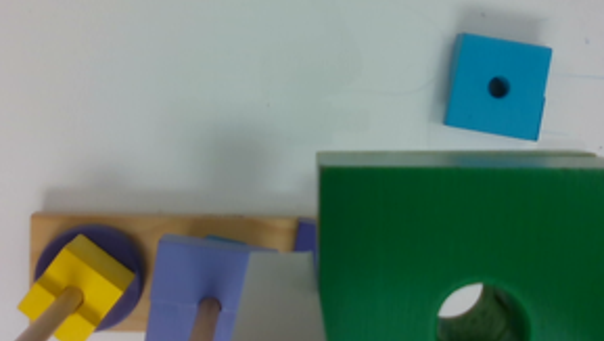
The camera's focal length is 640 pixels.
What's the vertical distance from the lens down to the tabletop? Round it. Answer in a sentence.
It's 50 cm up.

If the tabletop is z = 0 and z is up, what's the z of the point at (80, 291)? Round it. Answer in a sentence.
Its height is 7 cm.

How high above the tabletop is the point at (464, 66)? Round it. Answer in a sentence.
It's 2 cm up.

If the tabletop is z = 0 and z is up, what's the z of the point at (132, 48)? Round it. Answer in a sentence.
Its height is 0 cm.

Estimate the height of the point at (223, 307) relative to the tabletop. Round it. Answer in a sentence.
Its height is 9 cm.

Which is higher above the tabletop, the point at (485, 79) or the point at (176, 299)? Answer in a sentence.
The point at (176, 299) is higher.

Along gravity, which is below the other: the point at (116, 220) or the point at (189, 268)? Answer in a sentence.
The point at (116, 220) is lower.

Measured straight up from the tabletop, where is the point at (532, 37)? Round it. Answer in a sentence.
It's 0 cm up.

